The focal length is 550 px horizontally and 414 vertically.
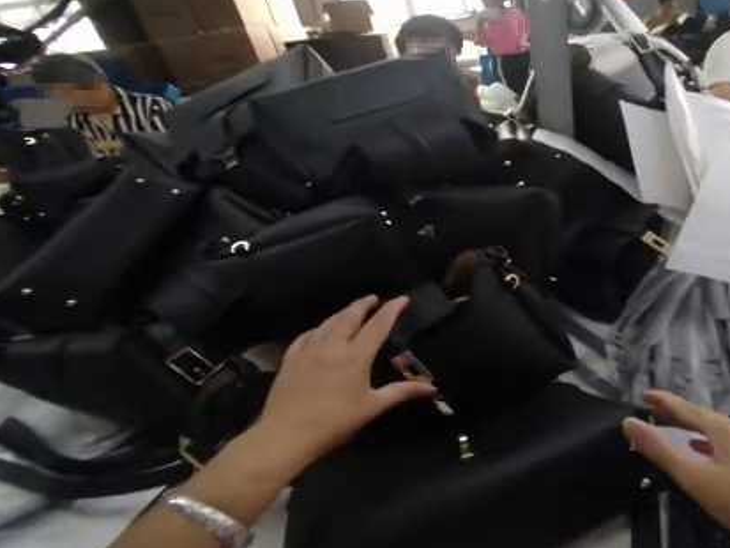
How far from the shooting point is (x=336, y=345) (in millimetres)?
442

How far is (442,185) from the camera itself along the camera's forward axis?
647 millimetres

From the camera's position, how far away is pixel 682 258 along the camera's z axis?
545 millimetres

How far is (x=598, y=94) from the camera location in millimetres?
787

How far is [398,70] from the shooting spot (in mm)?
682

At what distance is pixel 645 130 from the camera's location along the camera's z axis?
2.072ft

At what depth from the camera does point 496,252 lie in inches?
19.50

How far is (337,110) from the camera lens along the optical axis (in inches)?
25.89
